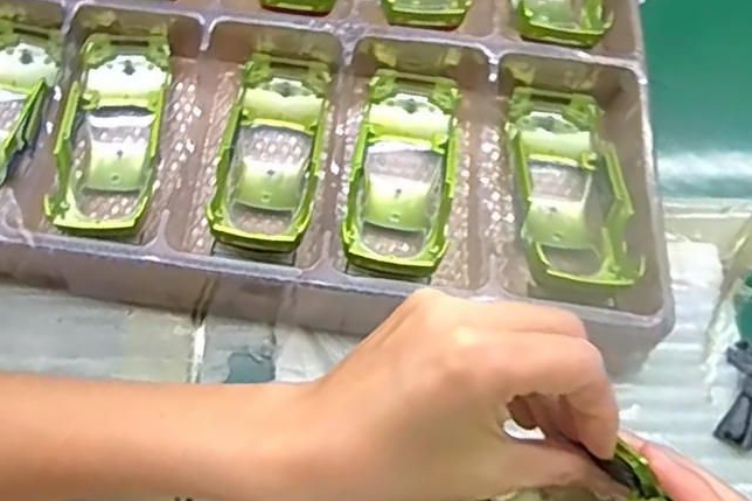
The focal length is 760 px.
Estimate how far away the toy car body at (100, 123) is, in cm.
42.7
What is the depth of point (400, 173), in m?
0.40
